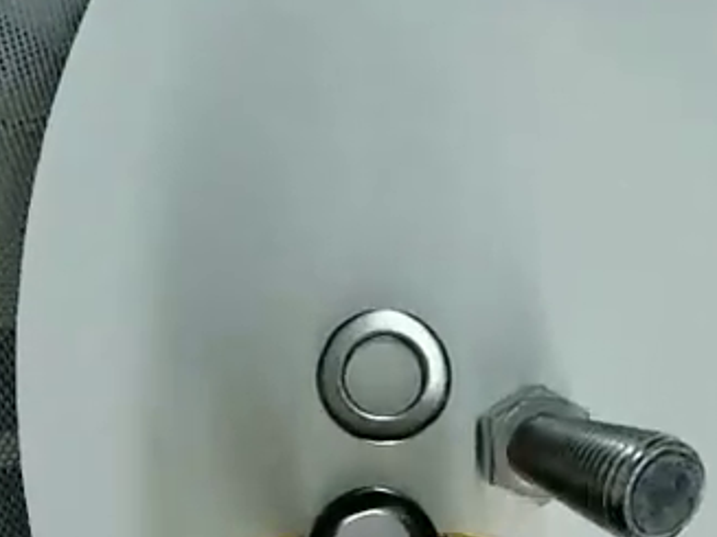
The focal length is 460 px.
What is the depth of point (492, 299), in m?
0.131
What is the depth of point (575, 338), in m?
0.130
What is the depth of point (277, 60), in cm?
14.0
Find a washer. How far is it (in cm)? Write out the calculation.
Location: (378, 426)
Opposite edges: (337, 329), (430, 422)
Apparent size = sqrt((430 - 337)^2 + (422 - 329)^2) = 132 px
Real size: about 3.7 cm
Depth = focal length * real size / apparent size = 460 * 3.7 / 132 = 12.9 cm
